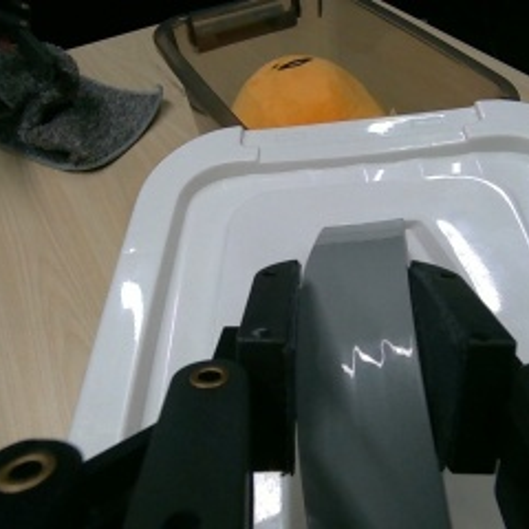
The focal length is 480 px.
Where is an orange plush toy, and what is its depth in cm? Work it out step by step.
Pixel: (300, 91)
Endpoints: (240, 95), (360, 83)
Apparent size = √((360 - 240)² + (95 - 83)²) = 121 px
Real size ≈ 8.9 cm
Depth = focal length × real size / apparent size = 480 × 8.9 / 121 = 35.3 cm
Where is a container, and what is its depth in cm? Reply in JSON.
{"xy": [219, 40], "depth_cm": 38.8}
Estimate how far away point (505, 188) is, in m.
0.175
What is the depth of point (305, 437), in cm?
7.9
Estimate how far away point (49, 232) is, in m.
0.400
